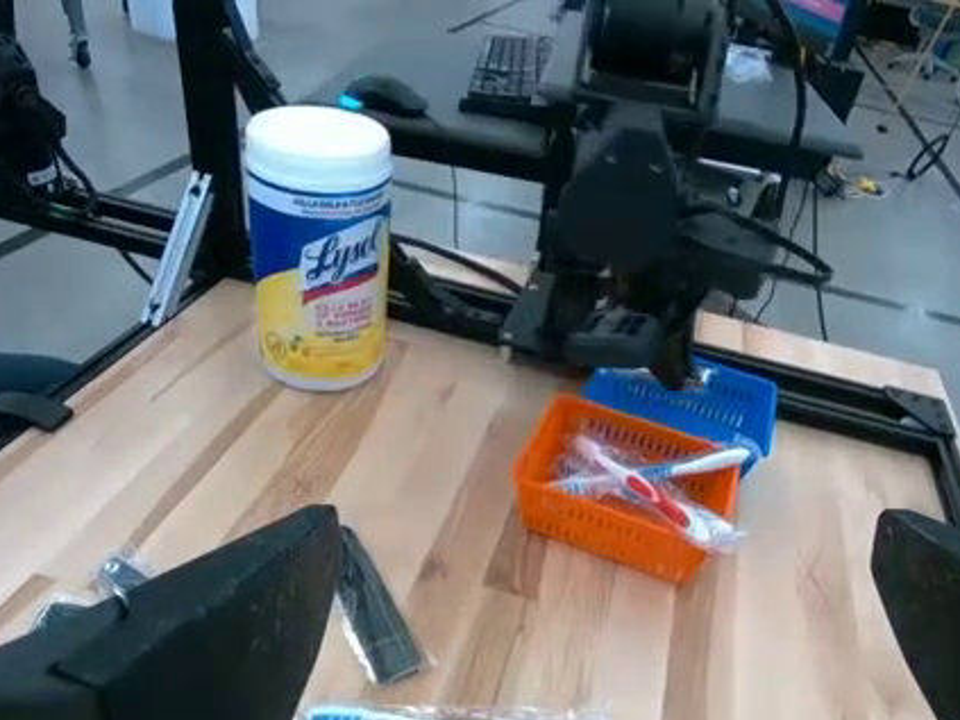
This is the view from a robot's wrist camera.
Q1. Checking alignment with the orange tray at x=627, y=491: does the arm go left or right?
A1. right

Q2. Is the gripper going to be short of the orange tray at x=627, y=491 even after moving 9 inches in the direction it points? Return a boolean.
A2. true

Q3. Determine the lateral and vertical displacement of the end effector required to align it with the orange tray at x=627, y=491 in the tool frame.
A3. right by 2.0 inches, then down by 7.2 inches

